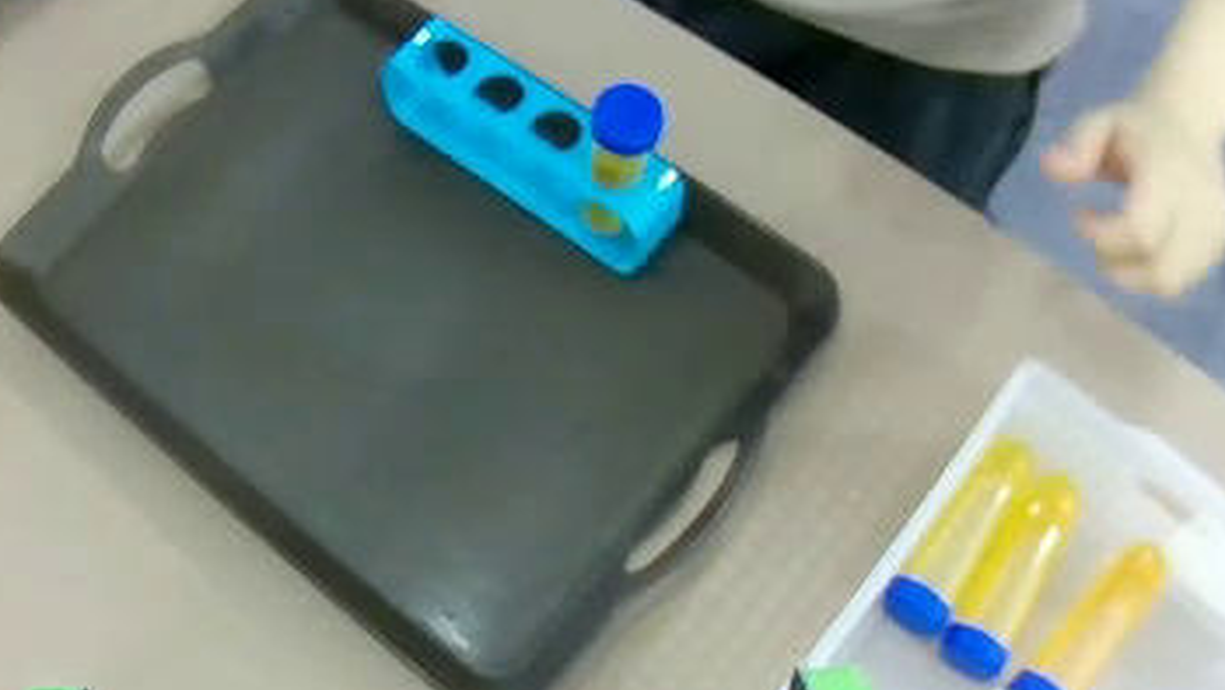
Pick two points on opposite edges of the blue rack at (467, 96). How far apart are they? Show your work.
Real size ≈ 17.7 cm
Edges: (395, 49), (667, 235)
Size in pixels = √((667 − 395)² + (235 − 49)²) = 330 px
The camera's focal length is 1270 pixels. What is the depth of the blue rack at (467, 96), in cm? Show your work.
Depth = focal length × real size / size in pixels = 1270 × 17.7 / 330 = 68.1 cm
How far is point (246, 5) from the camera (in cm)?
74.2
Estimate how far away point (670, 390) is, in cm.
63.8
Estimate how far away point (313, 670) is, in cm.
60.8
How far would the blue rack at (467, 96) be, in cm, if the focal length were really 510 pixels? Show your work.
Depth = focal length × real size / size in pixels = 510 × 17.7 / 330 = 27.4 cm
